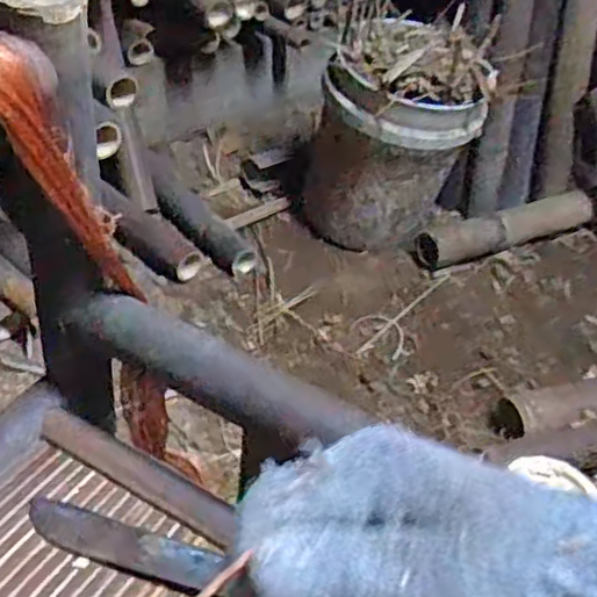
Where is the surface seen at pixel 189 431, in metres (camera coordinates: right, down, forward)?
(-0.160, 0.194, 1.141)

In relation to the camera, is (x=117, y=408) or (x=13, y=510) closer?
(x=13, y=510)

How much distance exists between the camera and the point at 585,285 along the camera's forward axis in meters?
1.523

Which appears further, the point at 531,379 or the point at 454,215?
the point at 454,215

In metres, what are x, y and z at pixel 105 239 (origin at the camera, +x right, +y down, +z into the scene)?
(-0.164, -0.050, 0.646)

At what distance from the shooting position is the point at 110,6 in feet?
4.829

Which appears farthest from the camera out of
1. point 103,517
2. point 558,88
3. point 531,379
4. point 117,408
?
point 558,88

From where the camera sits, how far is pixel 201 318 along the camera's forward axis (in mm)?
1376

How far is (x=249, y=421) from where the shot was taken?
0.650 meters

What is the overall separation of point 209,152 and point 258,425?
116.0 centimetres

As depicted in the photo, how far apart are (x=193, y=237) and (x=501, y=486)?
126.8 centimetres

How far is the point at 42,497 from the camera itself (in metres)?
0.683

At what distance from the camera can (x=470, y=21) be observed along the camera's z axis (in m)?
1.395

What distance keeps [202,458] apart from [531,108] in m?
0.921

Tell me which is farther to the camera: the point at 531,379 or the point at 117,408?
the point at 531,379

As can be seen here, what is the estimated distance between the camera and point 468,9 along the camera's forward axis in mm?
1404

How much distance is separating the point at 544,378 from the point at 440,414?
0.176 metres

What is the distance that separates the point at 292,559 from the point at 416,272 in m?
1.264

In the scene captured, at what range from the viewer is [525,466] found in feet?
1.902

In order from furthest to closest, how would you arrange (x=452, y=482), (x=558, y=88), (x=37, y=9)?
(x=558, y=88), (x=37, y=9), (x=452, y=482)

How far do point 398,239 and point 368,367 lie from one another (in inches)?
12.21

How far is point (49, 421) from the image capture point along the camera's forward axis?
739 millimetres

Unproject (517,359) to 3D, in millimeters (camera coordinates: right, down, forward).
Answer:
(364, 100, 1353)
